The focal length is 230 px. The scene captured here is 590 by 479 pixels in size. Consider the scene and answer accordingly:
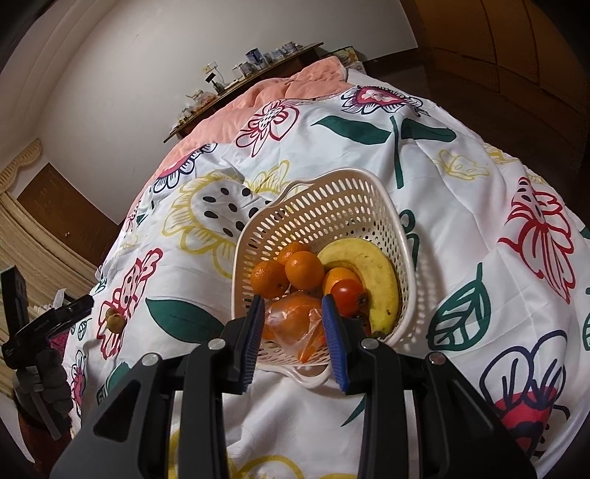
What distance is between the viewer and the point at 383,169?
242 mm

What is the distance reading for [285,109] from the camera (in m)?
0.434

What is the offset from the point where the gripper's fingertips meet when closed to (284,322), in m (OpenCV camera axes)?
(-0.009, 0.032, 0.060)

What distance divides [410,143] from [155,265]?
0.367 metres

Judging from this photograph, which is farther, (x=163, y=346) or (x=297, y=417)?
(x=163, y=346)

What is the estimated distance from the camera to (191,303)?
0.635 feet

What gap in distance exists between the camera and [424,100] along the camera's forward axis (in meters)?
0.448

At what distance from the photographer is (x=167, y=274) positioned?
21.4 cm

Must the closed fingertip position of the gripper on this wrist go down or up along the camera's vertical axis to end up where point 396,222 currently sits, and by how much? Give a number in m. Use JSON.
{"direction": "up", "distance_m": 0.051}

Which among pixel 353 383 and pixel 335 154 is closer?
pixel 353 383

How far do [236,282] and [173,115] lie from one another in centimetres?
302.1

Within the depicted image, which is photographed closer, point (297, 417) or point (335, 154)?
point (297, 417)

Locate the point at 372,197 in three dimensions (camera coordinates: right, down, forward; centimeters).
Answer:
(7.1, -4.1, 19.1)

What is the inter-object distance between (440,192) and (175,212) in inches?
13.32

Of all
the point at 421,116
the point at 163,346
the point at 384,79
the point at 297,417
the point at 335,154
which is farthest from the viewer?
the point at 384,79

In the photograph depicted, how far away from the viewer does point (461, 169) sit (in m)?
0.216

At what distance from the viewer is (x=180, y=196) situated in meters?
0.326

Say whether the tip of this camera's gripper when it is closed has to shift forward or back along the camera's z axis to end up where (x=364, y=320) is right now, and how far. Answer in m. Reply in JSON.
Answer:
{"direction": "forward", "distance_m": 0.032}

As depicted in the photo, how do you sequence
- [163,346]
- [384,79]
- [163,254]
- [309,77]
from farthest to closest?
[384,79] → [309,77] → [163,254] → [163,346]

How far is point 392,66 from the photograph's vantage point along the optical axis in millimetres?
2083

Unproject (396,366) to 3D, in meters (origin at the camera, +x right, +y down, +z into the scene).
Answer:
(0.035, 0.042, 0.063)

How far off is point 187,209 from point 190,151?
0.776 m

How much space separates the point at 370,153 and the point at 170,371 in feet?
0.993

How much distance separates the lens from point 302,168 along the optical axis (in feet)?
1.060

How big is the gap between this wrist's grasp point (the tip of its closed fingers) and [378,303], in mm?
68

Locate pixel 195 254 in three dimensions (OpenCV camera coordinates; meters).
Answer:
(-0.110, 0.013, 0.239)

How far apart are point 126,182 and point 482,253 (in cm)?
392.3
